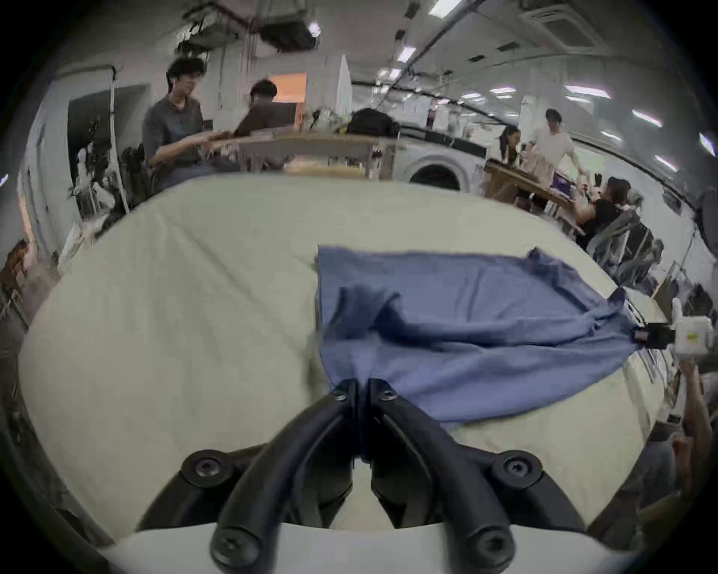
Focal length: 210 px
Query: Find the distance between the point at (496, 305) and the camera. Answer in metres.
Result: ~0.245 m
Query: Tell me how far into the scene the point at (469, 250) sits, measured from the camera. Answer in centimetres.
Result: ~41.9 cm
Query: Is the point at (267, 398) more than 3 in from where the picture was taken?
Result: yep
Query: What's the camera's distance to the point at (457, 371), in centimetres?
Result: ~15.8 cm
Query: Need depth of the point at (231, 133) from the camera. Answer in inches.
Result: ~28.7 in
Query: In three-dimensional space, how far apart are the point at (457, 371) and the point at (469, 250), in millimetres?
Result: ~339 mm
